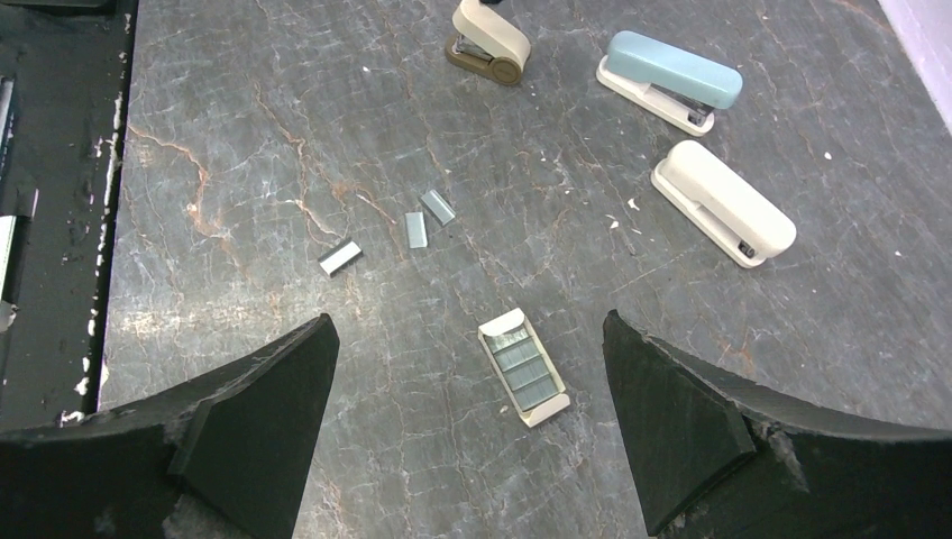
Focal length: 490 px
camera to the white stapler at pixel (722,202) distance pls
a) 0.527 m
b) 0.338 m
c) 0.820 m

b

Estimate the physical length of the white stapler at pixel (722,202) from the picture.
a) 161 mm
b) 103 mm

b

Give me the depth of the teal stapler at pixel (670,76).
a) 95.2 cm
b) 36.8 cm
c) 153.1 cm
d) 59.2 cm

b

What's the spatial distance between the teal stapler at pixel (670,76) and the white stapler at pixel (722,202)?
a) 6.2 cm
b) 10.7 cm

b

